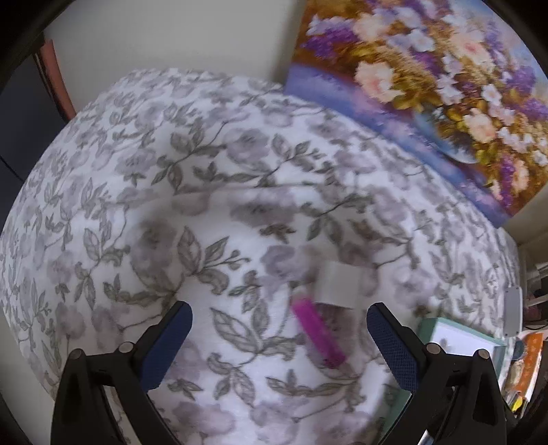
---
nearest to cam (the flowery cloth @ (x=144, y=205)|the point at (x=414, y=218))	The flowery cloth @ (x=144, y=205)
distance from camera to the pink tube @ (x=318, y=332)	18.5 cm
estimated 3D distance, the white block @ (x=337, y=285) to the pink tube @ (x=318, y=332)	5.0 cm
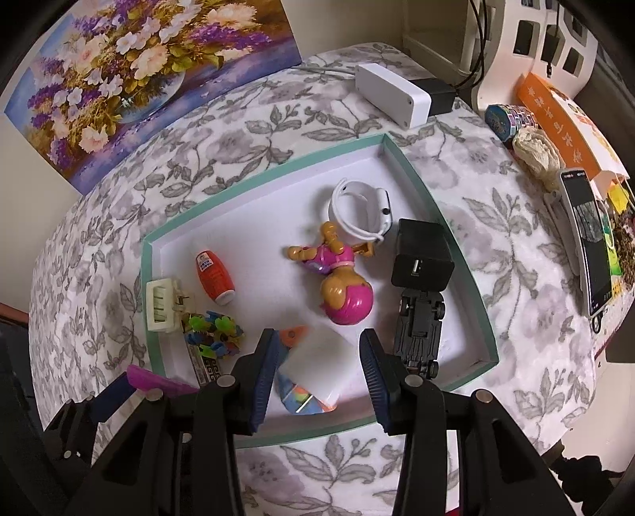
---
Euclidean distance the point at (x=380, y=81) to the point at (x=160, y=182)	33.0 cm
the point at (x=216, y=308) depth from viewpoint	21.7 cm
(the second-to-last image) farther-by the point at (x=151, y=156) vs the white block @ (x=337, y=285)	5.8 cm
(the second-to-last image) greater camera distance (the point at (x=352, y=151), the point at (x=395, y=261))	The point at (x=352, y=151)
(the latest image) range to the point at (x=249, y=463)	17.2 cm
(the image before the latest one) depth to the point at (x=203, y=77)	32.5 cm
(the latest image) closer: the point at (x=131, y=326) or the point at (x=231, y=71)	The point at (x=131, y=326)
